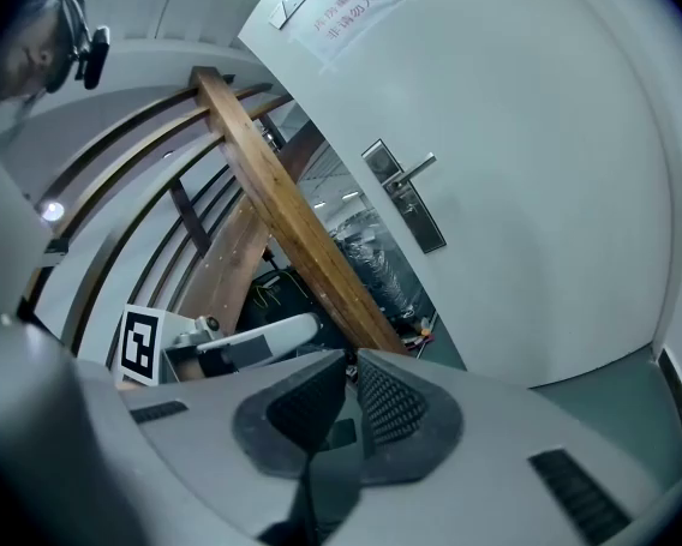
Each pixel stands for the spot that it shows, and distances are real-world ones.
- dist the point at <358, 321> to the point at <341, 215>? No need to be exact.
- I'd say 3389 millimetres.
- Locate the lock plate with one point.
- <405, 198>
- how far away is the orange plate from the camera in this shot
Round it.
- I can't find the orange plate in this picture.
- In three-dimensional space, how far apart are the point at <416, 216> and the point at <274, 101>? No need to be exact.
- Straight line: 1378 millimetres.
